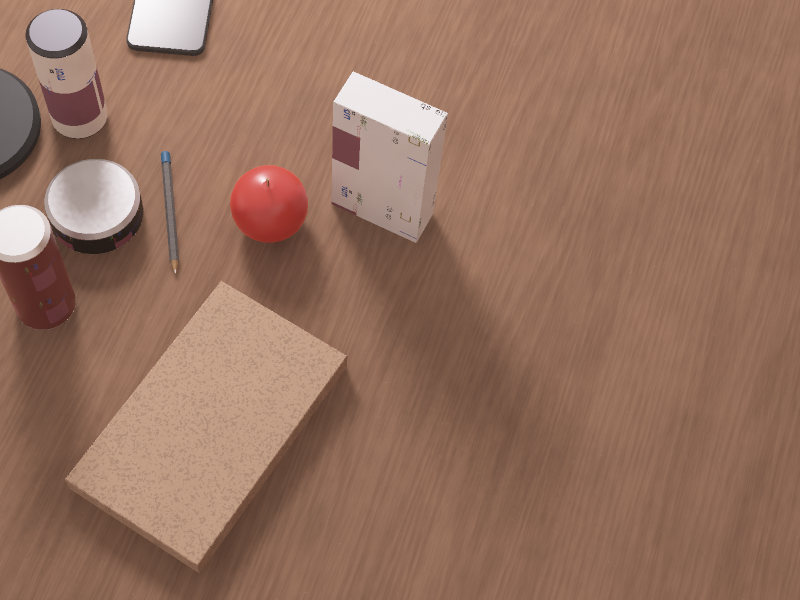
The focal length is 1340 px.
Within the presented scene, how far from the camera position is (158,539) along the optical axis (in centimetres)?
108.1

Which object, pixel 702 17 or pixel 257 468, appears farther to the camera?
pixel 702 17

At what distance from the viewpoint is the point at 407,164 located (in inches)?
44.74

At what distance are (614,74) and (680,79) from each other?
66 millimetres

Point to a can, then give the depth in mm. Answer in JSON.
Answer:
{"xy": [94, 206], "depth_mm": 1203}

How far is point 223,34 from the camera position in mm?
1339

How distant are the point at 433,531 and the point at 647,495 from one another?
0.19 metres

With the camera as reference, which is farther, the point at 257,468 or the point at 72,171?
the point at 72,171

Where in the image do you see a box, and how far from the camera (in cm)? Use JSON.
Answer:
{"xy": [207, 425], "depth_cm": 112.7}

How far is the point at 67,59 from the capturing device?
1.16m

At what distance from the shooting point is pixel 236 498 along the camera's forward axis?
110.0 cm

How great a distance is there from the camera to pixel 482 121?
4.294 ft

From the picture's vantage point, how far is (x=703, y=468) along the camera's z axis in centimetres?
116.0

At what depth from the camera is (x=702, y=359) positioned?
120.6 cm

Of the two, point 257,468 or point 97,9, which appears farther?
point 97,9

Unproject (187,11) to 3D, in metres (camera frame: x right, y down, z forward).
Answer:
(-0.212, -0.287, 1.339)

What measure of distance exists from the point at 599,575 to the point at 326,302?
338mm

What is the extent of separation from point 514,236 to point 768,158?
0.27 metres

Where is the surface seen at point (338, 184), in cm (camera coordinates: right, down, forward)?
(-5.6, -10.5, 122.0)
